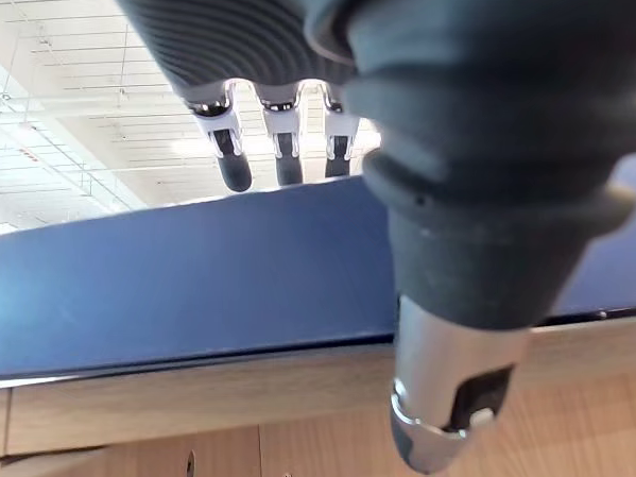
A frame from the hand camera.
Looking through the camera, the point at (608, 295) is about 85 millimetres away.
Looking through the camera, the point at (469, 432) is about 71 millimetres away.
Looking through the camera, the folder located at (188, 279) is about 93 millimetres away.
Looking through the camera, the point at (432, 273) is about 59 millimetres away.
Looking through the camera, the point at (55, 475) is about 79 millimetres away.
